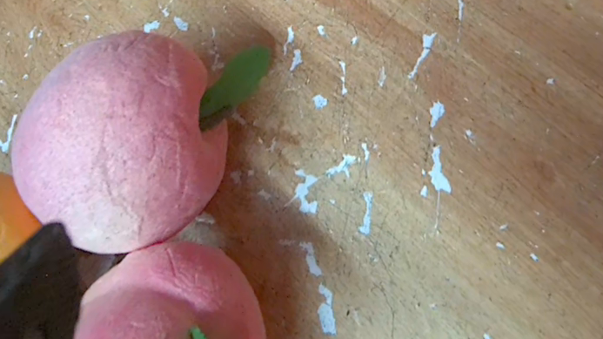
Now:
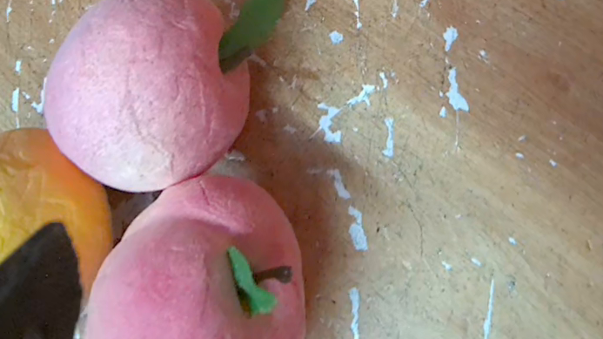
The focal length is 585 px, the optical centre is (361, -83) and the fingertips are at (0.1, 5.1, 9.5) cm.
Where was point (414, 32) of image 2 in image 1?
[400, 104]
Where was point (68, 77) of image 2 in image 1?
[40, 127]
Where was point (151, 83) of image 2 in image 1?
[127, 141]
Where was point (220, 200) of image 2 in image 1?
[187, 272]
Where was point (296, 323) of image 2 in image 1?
out of view
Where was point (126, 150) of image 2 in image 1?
[94, 210]
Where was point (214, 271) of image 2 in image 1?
out of view
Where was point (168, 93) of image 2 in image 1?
[143, 153]
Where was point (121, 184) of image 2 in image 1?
[85, 244]
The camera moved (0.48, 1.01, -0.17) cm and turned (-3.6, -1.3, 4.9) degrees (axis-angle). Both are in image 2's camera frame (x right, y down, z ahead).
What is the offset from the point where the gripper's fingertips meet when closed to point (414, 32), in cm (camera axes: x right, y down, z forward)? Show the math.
In image 1: (400, 104)
Lens distortion: small, but non-square pixels can throw off triangulation
Depth by eye ≈ 25.7 cm
Right of the camera ≈ 2.3 cm
Down from the camera ≈ 4.7 cm
From the fingertips = (right, down, depth) − fingertips = (2.3, 4.7, 25.7) − (0.1, 5.1, 9.5) = (2.2, -0.4, 16.2) cm
Between the fingers? no
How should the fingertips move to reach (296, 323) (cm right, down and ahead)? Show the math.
In image 1: out of view, so can't triangulate
Depth by eye ≈ 19.9 cm
Right of the camera ≈ -2.2 cm
Down from the camera ≈ 12.9 cm
From the fingertips = (right, down, depth) − fingertips = (-2.2, 12.9, 19.9) − (0.1, 5.1, 9.5) = (-2.3, 7.8, 10.4) cm
Between the fingers? no
